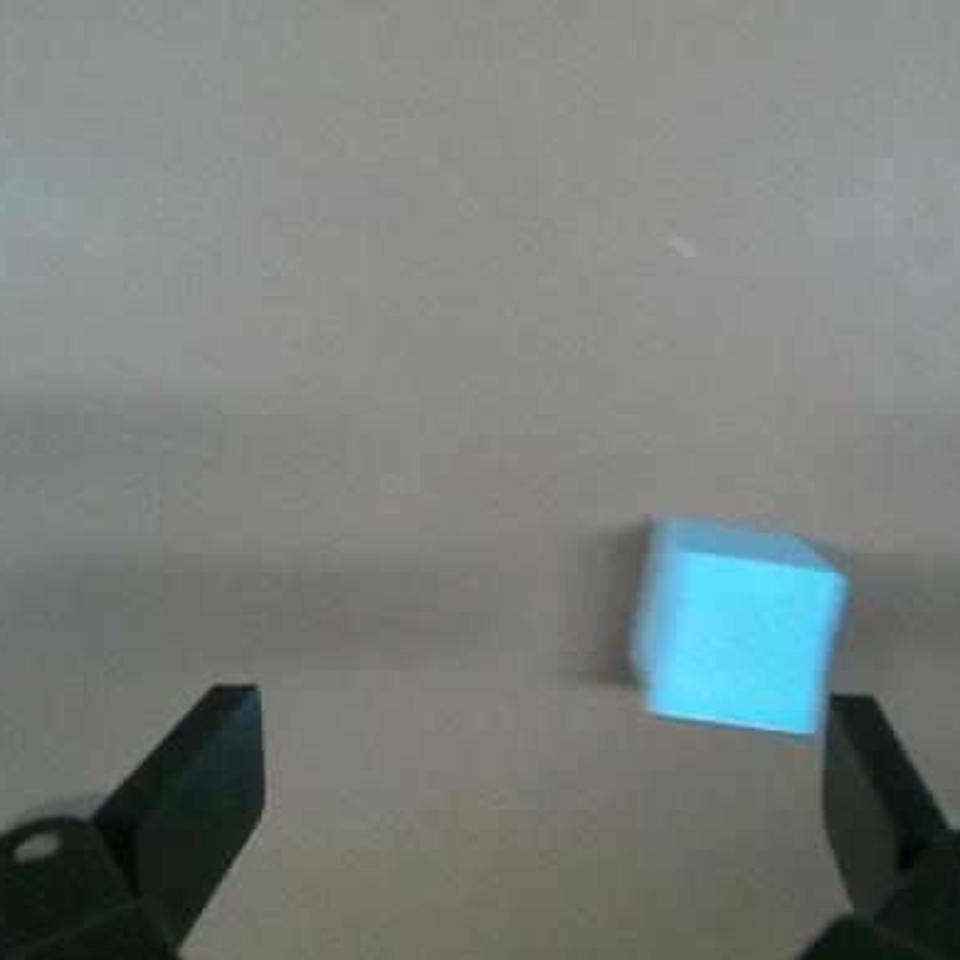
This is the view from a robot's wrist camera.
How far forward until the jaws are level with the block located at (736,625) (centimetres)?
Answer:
15.8 centimetres
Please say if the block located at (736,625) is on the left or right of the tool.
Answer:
right
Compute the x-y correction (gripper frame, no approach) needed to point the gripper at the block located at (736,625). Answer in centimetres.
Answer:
right 5.5 centimetres, then down 3.3 centimetres
